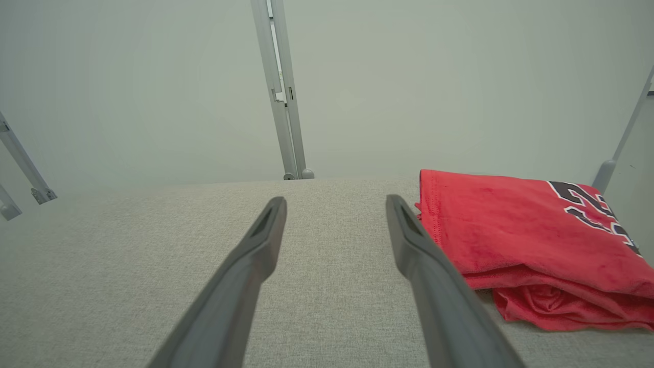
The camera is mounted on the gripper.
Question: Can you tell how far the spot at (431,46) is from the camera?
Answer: I'd say 629 mm.

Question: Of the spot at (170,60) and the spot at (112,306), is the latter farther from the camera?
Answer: No.

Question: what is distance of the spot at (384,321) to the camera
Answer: Roughly 233 mm.

